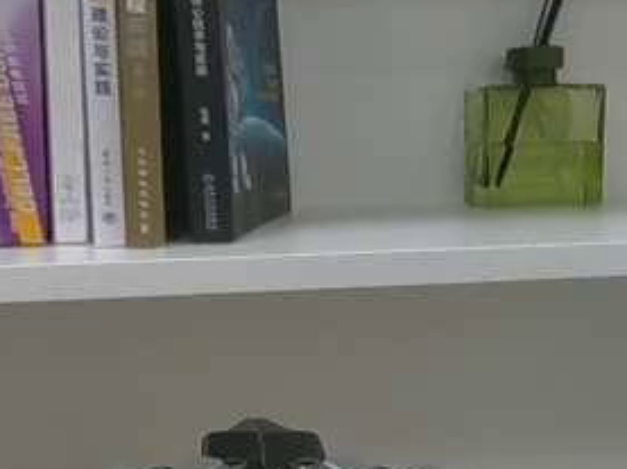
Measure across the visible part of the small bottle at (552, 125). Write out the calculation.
Real size: about 9.9 cm
Opposite edges: (465, 125), (603, 125)
Size in the image = 603 - 465 = 138 px
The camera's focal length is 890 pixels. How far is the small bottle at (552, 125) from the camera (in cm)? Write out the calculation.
Depth = focal length * real size / size in the image = 890 * 9.9 / 138 = 63.8 cm
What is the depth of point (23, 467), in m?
0.676
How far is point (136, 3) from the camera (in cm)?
44.9
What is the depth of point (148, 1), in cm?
44.9
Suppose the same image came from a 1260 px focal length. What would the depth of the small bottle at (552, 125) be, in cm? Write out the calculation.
Depth = focal length * real size / size in the image = 1260 * 9.9 / 138 = 90.4 cm
